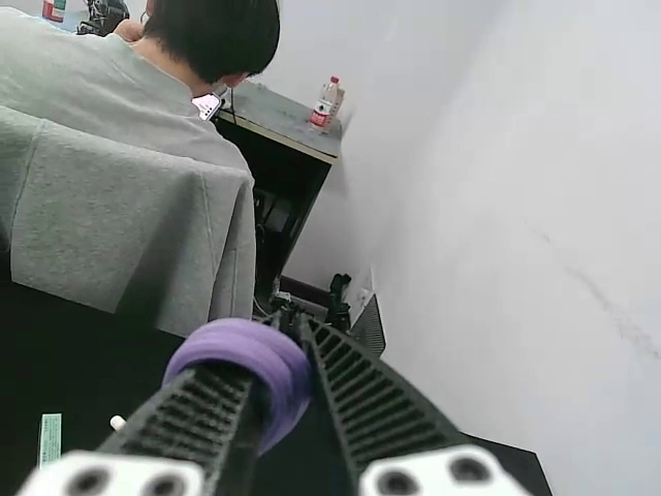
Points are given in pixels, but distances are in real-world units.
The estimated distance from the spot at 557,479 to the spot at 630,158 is 48.2 centimetres.
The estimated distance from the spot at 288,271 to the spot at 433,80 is 96.5 centimetres.
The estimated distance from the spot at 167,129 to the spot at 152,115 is 2.7 centimetres.
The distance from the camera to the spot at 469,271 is 106.0 centimetres.
